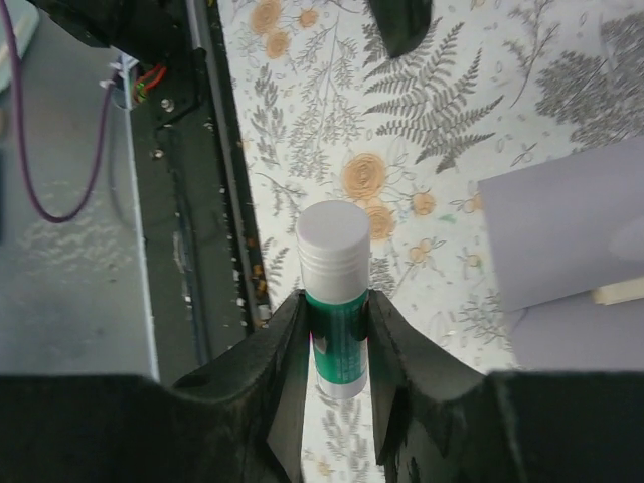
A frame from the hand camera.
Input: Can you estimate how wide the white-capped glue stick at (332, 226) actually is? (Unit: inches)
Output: Close to 0.7 inches.
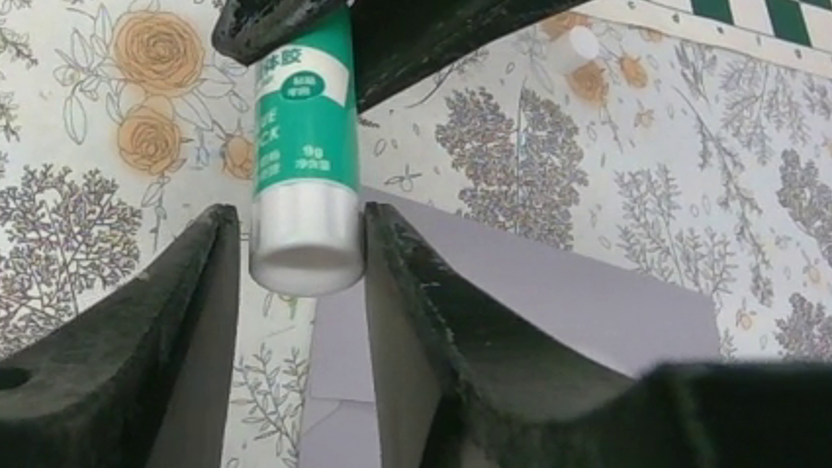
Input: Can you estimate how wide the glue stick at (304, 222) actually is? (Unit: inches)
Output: Close to 0.7 inches.
